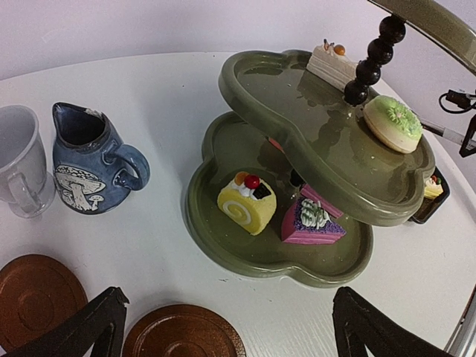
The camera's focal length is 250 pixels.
Under 9 centimeters from my fingertips to the blue pot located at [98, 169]?
1. No
2. Yes
1. No
Identify whether the brown saucer located at [175, 330] is left or right of the gripper in the image.
1. right
2. left
2. left
To get the brown saucer located at [175, 330] straight ahead of the gripper, up or down in its camera view?
1. down
2. up
1. down
